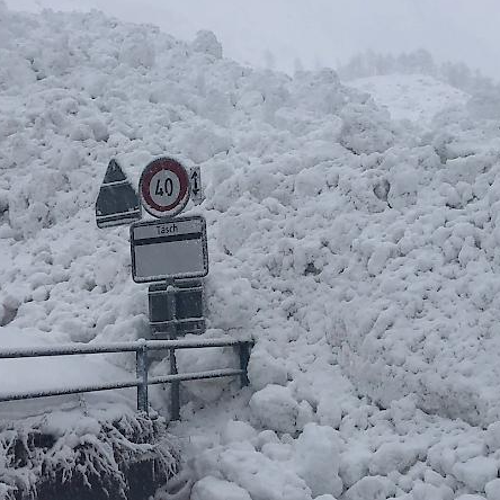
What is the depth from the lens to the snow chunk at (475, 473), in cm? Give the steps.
Edge pixels: (452, 472), (498, 472)
Real span parallel to the image plane: about 33.2 cm
Span in the image = 498 - 452 = 46 px
Focal length: about 760 px
Distance from the camera = focal length * real span / span in the image = 760 * 33.2 / 46 = 548.5 cm
